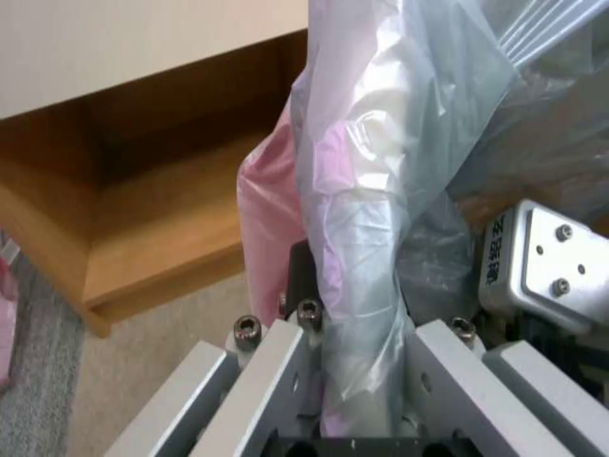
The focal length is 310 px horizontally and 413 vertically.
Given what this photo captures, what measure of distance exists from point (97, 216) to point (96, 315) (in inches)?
5.23

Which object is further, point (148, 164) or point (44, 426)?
point (148, 164)

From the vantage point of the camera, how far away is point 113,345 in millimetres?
477

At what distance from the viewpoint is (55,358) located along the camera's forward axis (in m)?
0.475

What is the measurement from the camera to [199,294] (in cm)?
50.9

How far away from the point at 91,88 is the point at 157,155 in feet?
1.057

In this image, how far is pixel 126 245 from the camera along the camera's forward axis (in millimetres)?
485

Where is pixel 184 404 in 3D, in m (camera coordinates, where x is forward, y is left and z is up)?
(0.072, 0.028, -0.030)

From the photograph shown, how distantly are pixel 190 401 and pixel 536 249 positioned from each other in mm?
147

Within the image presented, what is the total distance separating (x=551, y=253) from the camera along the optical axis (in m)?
0.135

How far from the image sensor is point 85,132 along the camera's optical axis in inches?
21.78

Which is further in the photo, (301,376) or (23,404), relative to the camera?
(23,404)

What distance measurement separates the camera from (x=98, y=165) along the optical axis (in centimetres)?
57.6

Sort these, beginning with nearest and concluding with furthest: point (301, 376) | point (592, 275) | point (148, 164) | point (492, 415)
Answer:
1. point (492, 415)
2. point (301, 376)
3. point (592, 275)
4. point (148, 164)

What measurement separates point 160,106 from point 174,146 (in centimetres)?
7.3

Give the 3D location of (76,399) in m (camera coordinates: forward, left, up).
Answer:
(0.439, 0.322, -0.182)

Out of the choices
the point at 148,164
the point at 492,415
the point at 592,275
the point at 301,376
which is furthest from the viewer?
the point at 148,164

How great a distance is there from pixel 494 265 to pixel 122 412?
0.470 metres

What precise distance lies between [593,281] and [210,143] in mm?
582

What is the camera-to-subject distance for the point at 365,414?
0.292 feet

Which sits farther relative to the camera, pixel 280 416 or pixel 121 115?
pixel 121 115

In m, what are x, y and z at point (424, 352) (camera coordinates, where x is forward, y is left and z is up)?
(0.086, -0.033, -0.026)

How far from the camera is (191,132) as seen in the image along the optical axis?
632 mm
